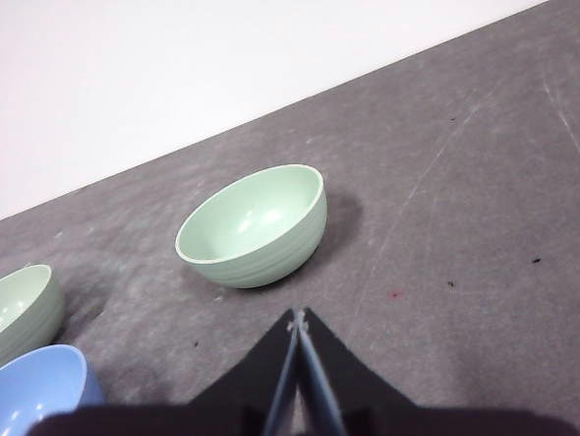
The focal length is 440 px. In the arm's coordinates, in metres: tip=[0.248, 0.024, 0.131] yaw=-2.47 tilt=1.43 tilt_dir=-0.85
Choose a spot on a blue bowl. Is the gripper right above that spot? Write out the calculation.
Blue bowl: pixel (31, 407)
Going straight down, the gripper lands: below the image
Offset right in the image ≈ -0.248 m
Offset up in the image ≈ 0.118 m
Image right, in the arm's axes = (cos(yaw), sin(yaw)) = (cos(-2.47), sin(-2.47)) = (-0.783, -0.622)
Image up, in the arm's axes = (-sin(yaw), cos(yaw)) = (0.622, -0.783)
Move = offset right × image right + offset up × image up = -0.248 × (-0.783, -0.622) + 0.118 × (0.622, -0.783) = (0.268, 0.062) m
New position = tip + move = (0.248, 0.024) + (0.268, 0.062) = (0.516, 0.086) m
Distance to move = √(0.268² + 0.062²) = 0.275 m
Lined up (within 0.02 m)? 0.275 ≥ 0.02, so no
